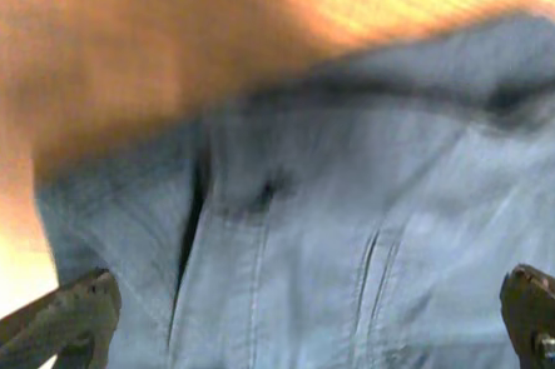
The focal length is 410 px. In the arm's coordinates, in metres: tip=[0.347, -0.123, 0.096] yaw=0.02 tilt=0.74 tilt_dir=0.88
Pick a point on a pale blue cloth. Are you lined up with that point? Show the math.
Pale blue cloth: at (411, 180)
Going straight down, the gripper lands at: (191, 233)
Offset right in the picture ≈ 0.133 m
Offset up in the picture ≈ 0.024 m
Picture right, in the arm's axes = (cos(yaw), sin(yaw)) = (cos(0.02), sin(0.02)) = (1.000, 0.020)
Picture up, in the arm's axes = (-sin(yaw), cos(yaw)) = (-0.020, 1.000)
Move = offset right * picture right + offset up * picture up = 0.133 * (1.000, 0.020) + 0.024 * (-0.020, 1.000) = (0.133, 0.027) m
Goal = tip + move = (0.347, -0.123) + (0.133, 0.027) = (0.480, -0.096) m
Length of the move = sqrt(0.133^2 + 0.027^2) = 0.136 m
Lined up (within 0.02 m)? 0.136 >= 0.02, so no
